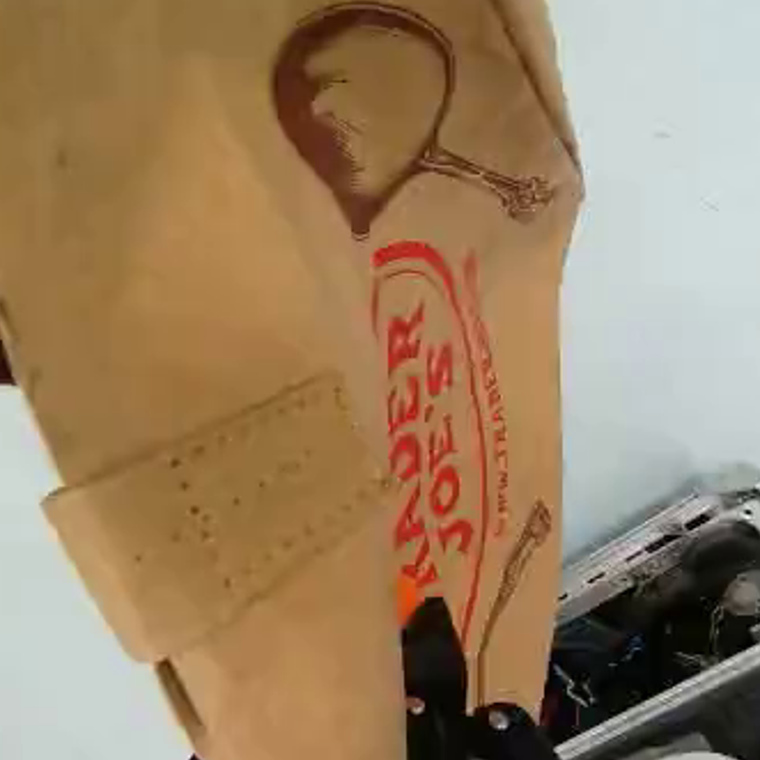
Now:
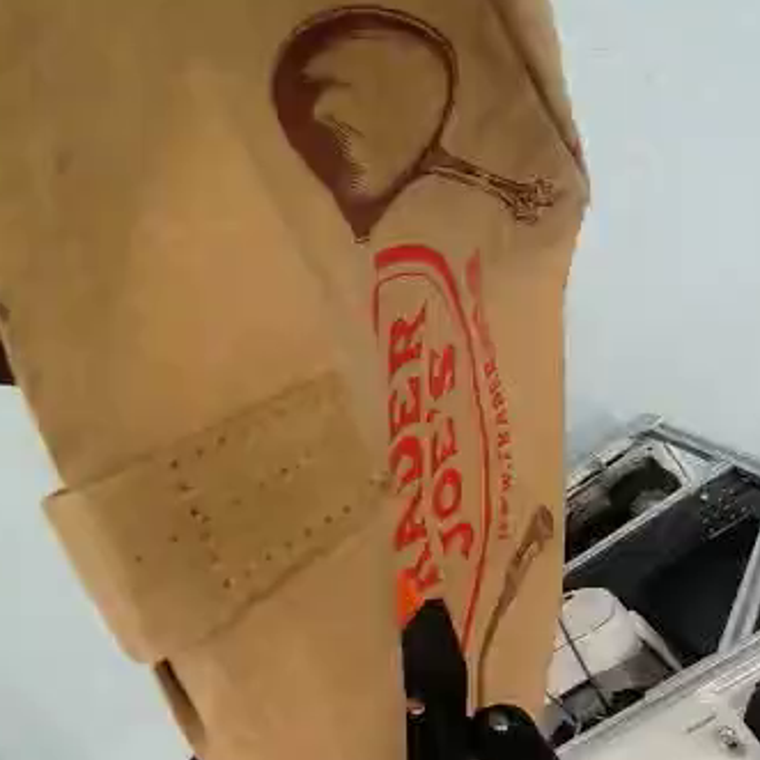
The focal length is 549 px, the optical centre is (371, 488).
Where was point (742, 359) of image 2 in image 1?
out of view
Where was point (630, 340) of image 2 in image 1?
[724, 365]
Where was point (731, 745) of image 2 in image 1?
out of view
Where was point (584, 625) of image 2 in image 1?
out of view
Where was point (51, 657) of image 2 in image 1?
out of view
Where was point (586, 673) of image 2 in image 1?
out of view
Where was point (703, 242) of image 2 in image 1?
out of view
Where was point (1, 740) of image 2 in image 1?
out of view
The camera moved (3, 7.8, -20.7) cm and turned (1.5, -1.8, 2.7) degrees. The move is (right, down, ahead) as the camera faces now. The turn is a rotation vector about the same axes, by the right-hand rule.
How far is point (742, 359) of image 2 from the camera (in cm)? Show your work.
Same point in image 1: out of view, so can't triangulate
Depth by eye: about 82.9 cm
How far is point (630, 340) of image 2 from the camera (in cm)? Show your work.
Same point in image 1: (724, 365)
Lens distortion: small
Without the rotation = (724, 365) rotated by (-1.5, 1.8, -2.7) degrees = (741, 361)
Shift in x = 741 - 630 = 111 px
Pixels from centre = 741 - 371 = 370 px
Depth = (focal length * move right - pixels from centre * move ahead) / shift = (549 * 3 - 370 * (-20.7)) / 111 = (1647 - (-7659)) / 111 = 9306 / 111 = 83.8 cm
